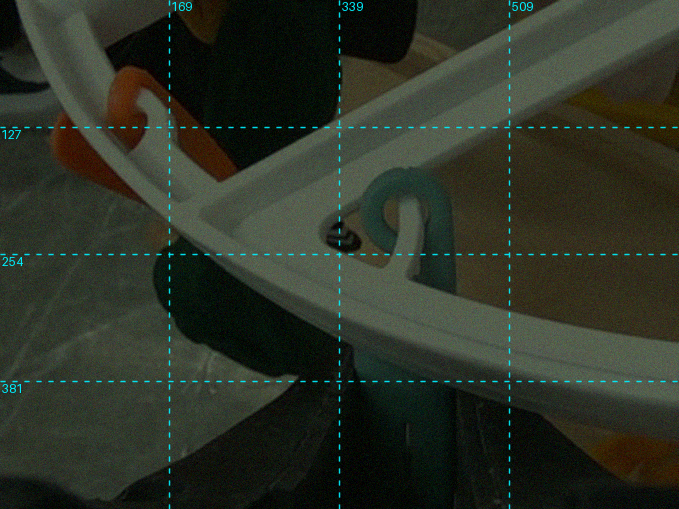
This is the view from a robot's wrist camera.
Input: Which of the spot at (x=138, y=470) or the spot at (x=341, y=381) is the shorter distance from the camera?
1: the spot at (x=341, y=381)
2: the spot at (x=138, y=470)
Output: 1
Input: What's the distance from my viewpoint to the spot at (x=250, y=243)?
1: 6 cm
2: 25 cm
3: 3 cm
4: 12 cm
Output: 4
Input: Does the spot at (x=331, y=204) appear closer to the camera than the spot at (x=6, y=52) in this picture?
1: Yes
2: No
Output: 1
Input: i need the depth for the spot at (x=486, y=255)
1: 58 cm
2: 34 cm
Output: 1
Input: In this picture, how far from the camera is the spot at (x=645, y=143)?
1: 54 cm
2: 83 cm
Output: 1
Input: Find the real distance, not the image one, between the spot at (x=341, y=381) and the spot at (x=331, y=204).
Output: 3 cm
